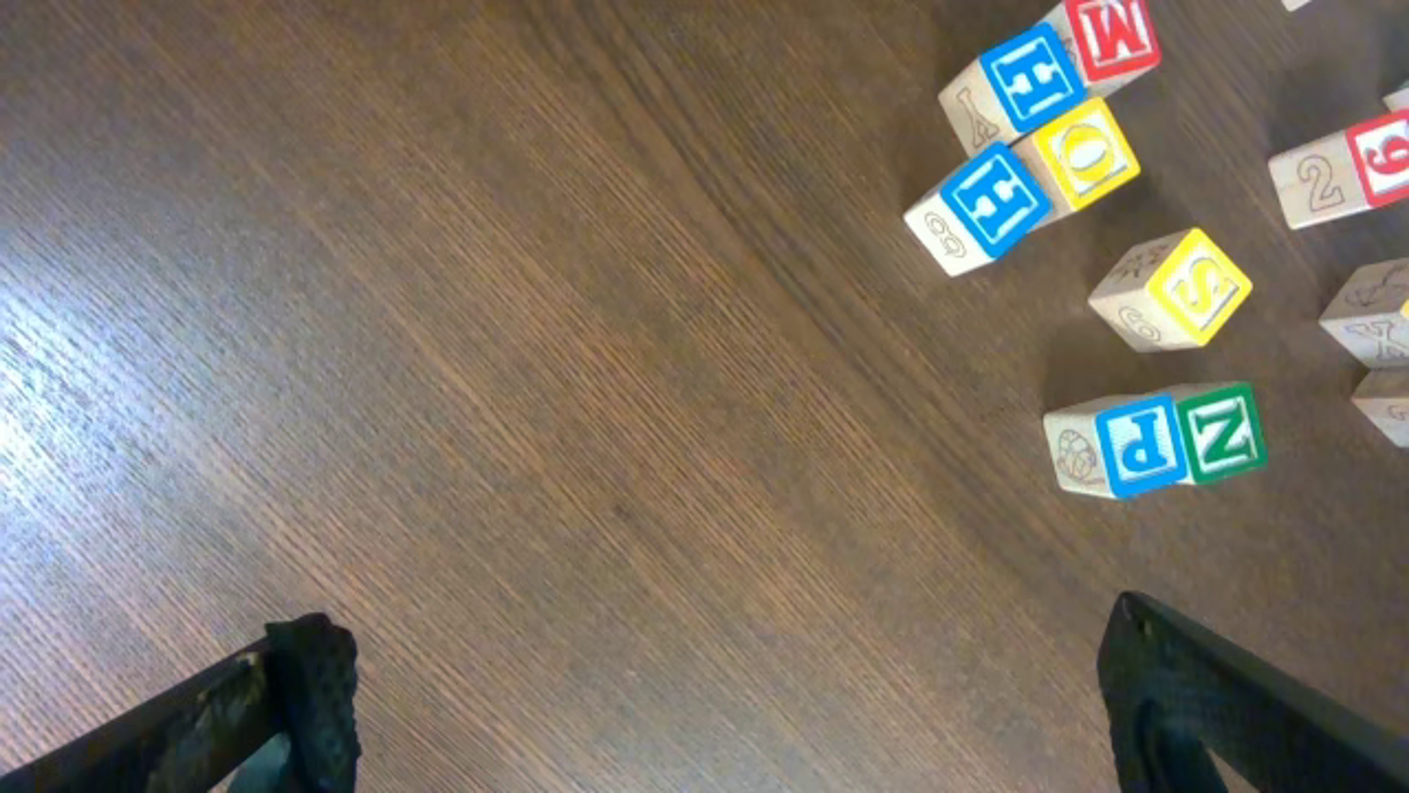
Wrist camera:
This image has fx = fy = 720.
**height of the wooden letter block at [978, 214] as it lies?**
1.2 inches

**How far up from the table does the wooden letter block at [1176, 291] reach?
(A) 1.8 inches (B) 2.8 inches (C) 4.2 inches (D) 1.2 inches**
(D)

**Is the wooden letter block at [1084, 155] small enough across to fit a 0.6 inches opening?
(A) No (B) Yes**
(A)

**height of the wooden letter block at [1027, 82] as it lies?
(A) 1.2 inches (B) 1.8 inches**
(A)

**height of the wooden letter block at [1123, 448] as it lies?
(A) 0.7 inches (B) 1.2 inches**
(B)

